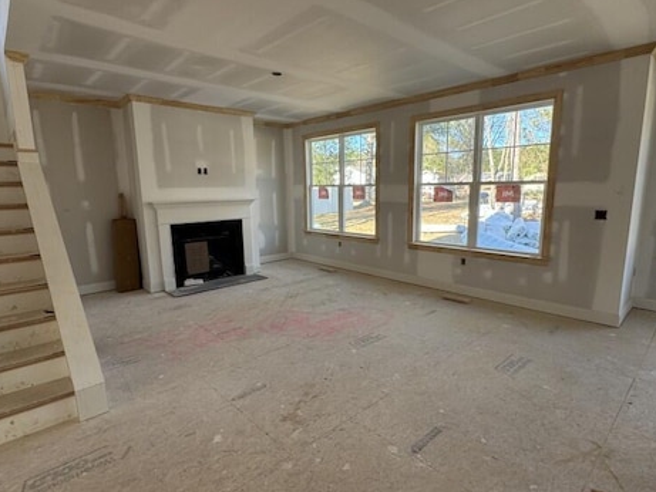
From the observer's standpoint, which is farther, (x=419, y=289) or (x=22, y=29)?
(x=419, y=289)

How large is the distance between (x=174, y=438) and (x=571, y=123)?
449 cm

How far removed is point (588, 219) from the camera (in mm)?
3744

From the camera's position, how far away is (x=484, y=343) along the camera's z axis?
130 inches

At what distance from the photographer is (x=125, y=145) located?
513cm

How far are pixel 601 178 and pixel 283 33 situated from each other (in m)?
3.33

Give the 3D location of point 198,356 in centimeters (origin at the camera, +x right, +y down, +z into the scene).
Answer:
(-111, 96, 316)

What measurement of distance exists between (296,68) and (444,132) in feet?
7.20

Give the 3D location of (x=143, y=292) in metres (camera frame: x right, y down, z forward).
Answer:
(-2.63, 0.67, 5.25)

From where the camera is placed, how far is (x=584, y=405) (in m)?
2.32

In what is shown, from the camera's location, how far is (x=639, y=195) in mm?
3669

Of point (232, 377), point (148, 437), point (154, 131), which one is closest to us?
point (148, 437)

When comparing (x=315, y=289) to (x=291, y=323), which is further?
(x=315, y=289)

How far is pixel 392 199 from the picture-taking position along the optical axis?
5.53m

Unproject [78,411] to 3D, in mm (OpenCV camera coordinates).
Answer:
(-1544, 1033, 2277)

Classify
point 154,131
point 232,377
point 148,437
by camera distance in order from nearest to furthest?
point 148,437 < point 232,377 < point 154,131

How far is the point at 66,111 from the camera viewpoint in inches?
194

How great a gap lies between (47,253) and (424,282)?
431 cm

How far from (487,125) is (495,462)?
3.84 metres

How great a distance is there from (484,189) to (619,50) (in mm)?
1782

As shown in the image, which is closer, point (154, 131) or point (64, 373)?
point (64, 373)

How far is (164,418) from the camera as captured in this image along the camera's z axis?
229 cm

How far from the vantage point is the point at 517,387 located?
8.39 ft
